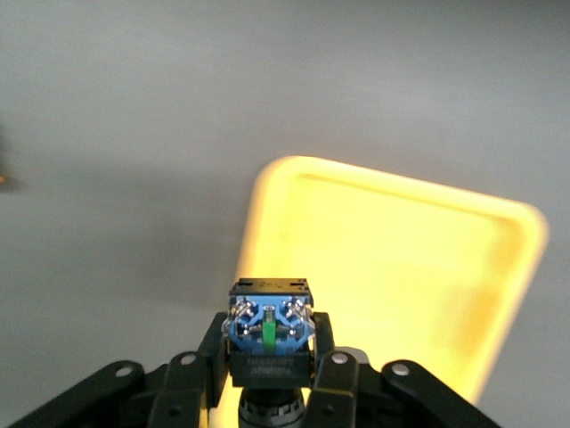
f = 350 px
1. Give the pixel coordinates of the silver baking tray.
can't see any silver baking tray
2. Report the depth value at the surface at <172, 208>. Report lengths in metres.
0.342
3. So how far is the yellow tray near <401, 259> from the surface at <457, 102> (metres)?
0.157
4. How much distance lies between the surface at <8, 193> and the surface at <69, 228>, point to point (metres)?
0.067
